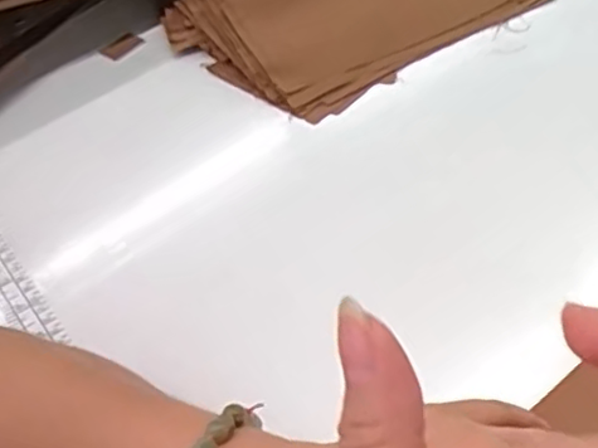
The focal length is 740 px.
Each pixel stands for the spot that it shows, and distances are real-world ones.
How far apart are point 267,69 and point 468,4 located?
16.7 centimetres

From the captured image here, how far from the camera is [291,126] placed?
1.705 feet

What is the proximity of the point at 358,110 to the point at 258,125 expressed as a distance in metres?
0.073

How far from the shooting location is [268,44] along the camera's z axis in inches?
21.22

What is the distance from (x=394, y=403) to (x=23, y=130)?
1.464 feet

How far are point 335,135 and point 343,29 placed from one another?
8.1cm

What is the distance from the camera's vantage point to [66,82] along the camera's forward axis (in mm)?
567

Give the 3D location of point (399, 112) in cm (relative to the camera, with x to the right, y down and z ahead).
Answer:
(7.4, -8.2, 53.9)

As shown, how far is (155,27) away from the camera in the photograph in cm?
60.3

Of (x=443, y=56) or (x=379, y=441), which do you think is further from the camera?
(x=443, y=56)

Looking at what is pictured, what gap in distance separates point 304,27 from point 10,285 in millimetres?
272

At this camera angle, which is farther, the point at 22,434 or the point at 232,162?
the point at 232,162

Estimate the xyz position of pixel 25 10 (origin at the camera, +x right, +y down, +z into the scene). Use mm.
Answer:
(-201, -157, 550)

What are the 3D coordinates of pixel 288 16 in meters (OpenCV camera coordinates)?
(-0.007, -0.155, 0.552)

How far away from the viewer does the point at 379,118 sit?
21.05 inches

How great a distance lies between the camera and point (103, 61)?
1.929ft

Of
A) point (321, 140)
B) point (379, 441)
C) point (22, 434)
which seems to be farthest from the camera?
point (321, 140)

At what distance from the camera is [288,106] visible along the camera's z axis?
0.519 m

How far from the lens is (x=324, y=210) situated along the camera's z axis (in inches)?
22.55

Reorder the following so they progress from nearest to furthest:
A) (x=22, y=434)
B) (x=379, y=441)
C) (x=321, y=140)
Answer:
(x=379, y=441) → (x=22, y=434) → (x=321, y=140)

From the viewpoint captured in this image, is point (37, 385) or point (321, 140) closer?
point (37, 385)

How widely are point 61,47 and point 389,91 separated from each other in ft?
0.840

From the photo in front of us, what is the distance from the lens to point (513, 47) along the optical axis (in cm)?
55.3
